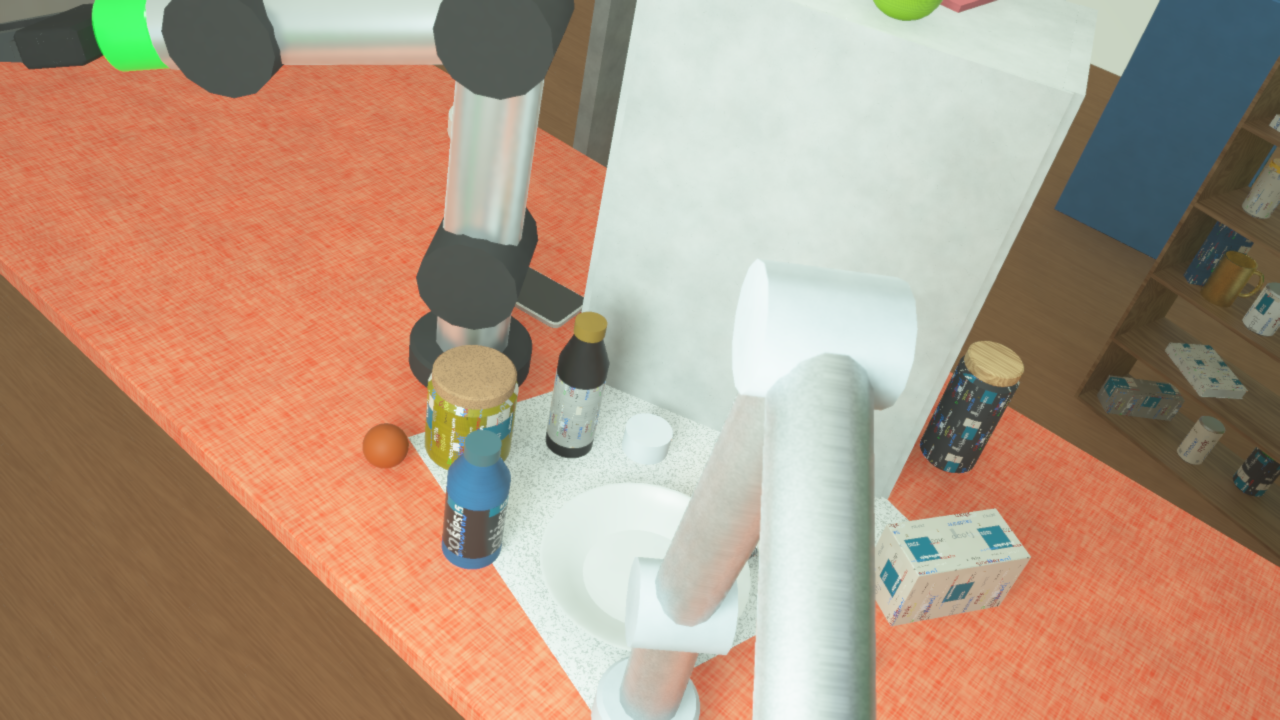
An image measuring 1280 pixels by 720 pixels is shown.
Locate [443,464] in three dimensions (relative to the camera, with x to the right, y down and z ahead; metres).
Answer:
(-0.187, 0.099, 0.981)

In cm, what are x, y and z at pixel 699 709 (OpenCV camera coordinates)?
(4.7, 27.3, 80.6)

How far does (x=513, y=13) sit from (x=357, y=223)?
0.537 meters

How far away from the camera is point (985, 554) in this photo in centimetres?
92.8

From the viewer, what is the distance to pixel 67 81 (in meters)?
1.407

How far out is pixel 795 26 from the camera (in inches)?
32.74

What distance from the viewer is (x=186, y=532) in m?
1.997

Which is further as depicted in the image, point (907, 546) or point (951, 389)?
point (951, 389)

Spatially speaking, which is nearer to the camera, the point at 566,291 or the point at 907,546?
the point at 907,546

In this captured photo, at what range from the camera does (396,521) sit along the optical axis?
93.4 centimetres

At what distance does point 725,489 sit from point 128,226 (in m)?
0.924

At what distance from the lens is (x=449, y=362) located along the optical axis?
95.6cm

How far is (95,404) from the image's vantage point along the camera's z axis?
220.4 centimetres

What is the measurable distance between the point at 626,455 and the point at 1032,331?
2.346 metres

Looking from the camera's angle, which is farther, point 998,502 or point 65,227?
point 65,227

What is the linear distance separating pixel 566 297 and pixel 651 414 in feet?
0.744

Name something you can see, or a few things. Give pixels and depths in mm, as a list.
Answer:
- jar (971, 406): 1053 mm

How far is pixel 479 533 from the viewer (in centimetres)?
87.7
